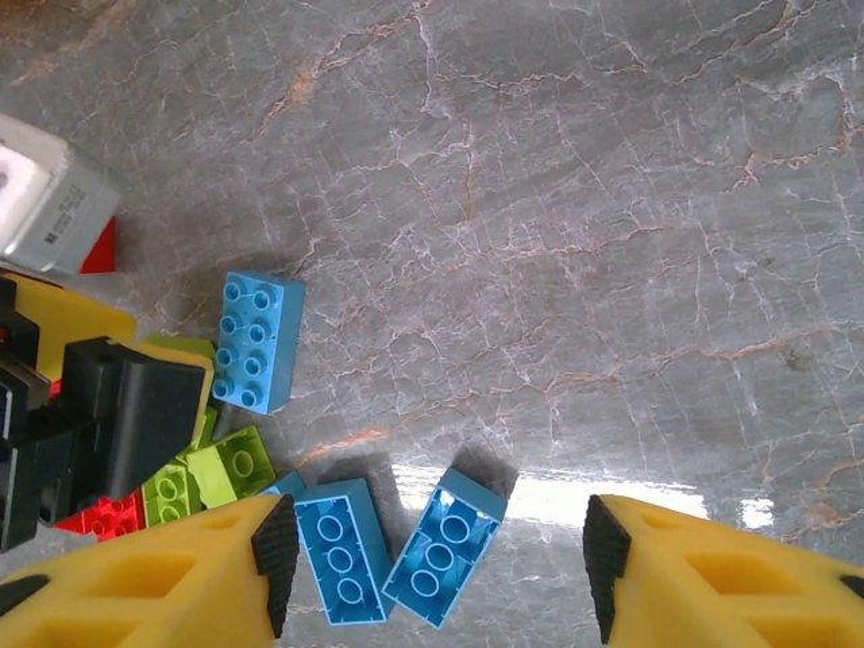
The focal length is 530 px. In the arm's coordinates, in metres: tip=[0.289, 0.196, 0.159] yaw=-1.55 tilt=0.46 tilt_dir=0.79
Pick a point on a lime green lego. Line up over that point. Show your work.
Lime green lego: at (232, 469)
Spot straight below the gripper: (548, 360)
Offset right in the picture ~ -0.146 m
Offset up in the picture ~ -0.059 m
Picture right, in the arm's axes = (cos(yaw), sin(yaw)) = (cos(-1.55), sin(-1.55)) = (0.021, -1.000)
Picture up, in the arm's axes = (-sin(yaw), cos(yaw)) = (1.000, 0.021)
Move = offset right * picture right + offset up * picture up = -0.146 * (0.021, -1.000) + (-0.059) * (1.000, 0.021) = (-0.062, 0.145) m
Target = tip + move = (0.289, 0.196) + (-0.062, 0.145) = (0.227, 0.341) m
Length of the move = sqrt((-0.062)**2 + 0.145**2) = 0.158 m
Lined up before the move (within 0.02 m)? 0.158 >= 0.02, so no
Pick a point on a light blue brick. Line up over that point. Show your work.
Light blue brick: at (338, 520)
Spot straight below the gripper: (548, 360)
Offset right in the picture ~ -0.091 m
Offset up in the picture ~ -0.077 m
Picture right, in the arm's axes = (cos(yaw), sin(yaw)) = (cos(-1.55), sin(-1.55)) = (0.021, -1.000)
Picture up, in the arm's axes = (-sin(yaw), cos(yaw)) = (1.000, 0.021)
Move = offset right * picture right + offset up * picture up = -0.091 * (0.021, -1.000) + (-0.077) * (1.000, 0.021) = (-0.079, 0.089) m
Target = tip + move = (0.289, 0.196) + (-0.079, 0.089) = (0.210, 0.285) m
Length of the move = sqrt((-0.079)**2 + 0.089**2) = 0.119 m
Lined up before the move (within 0.02 m)? 0.119 >= 0.02, so no
